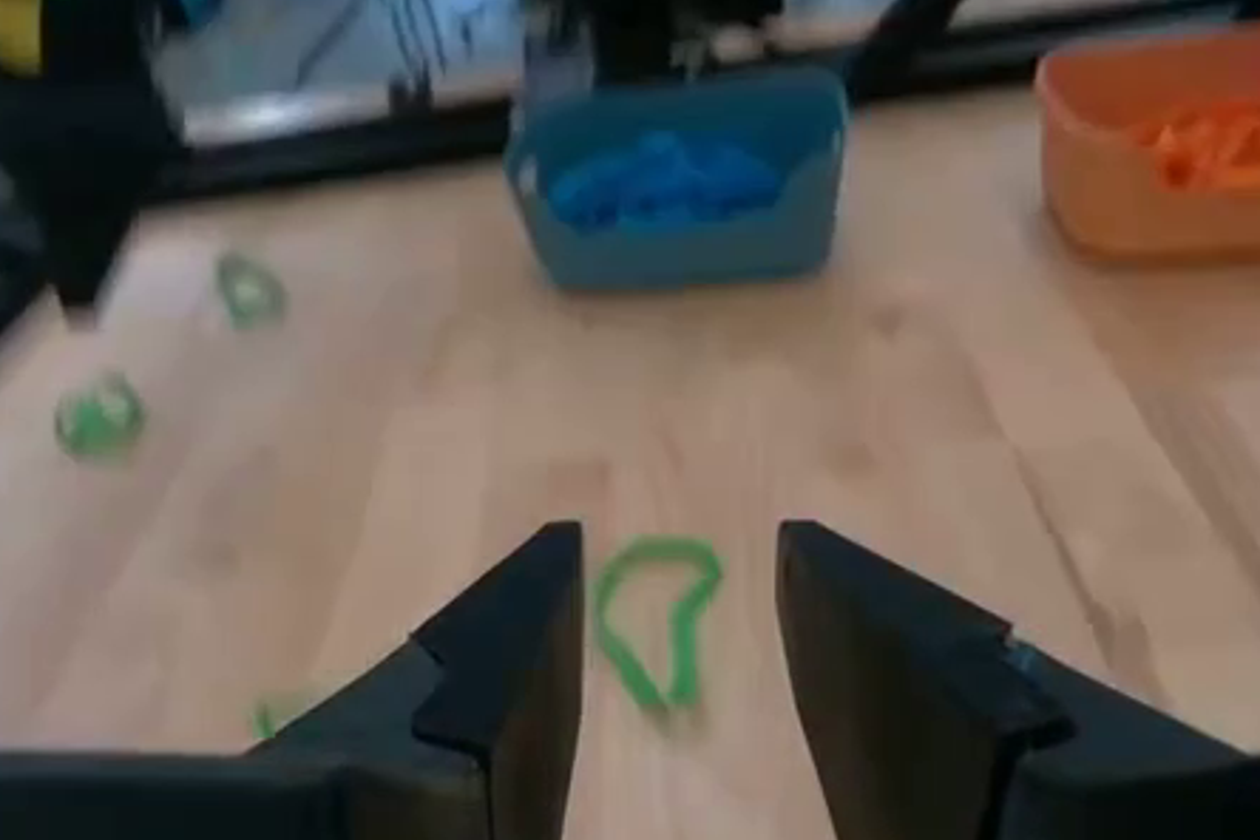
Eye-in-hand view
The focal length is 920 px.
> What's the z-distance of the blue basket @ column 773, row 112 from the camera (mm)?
Approximately 452 mm.
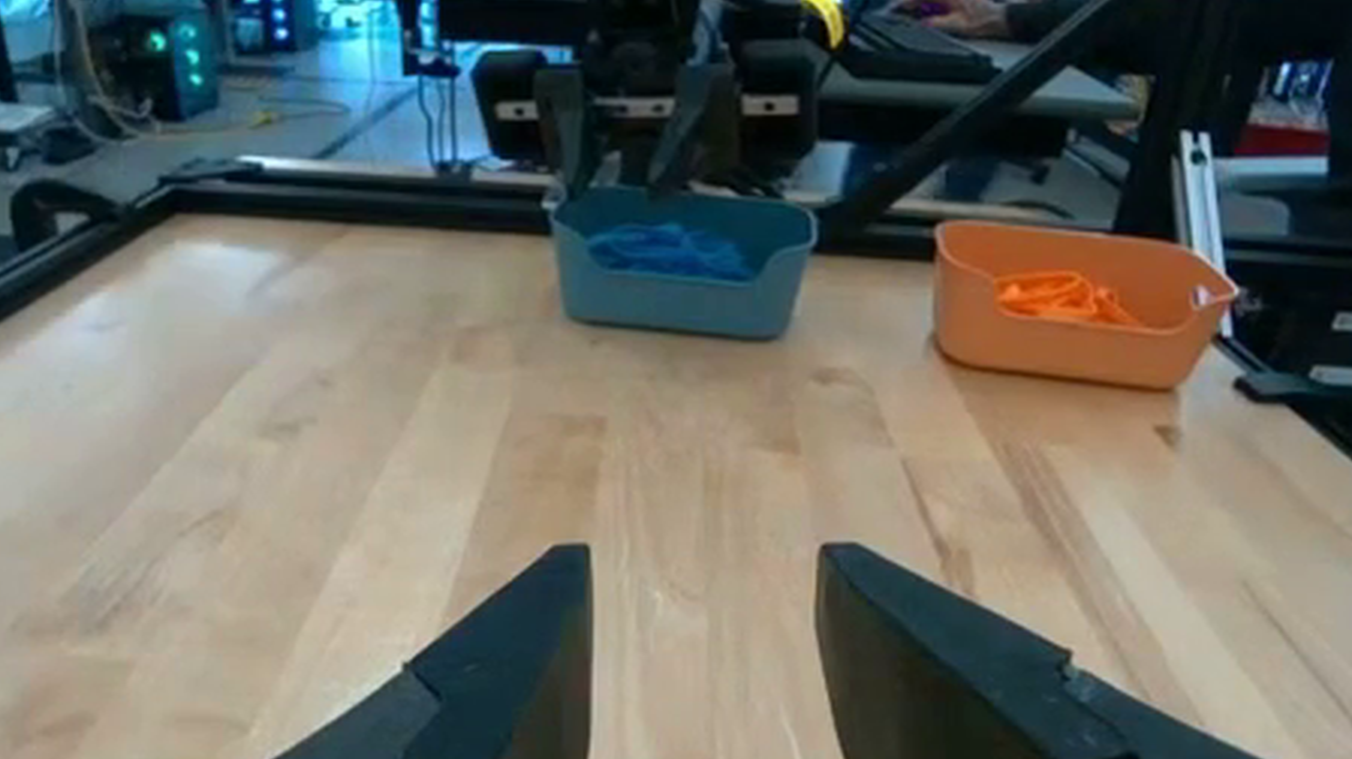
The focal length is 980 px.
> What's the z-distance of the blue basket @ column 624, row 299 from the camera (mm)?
Approximately 571 mm.
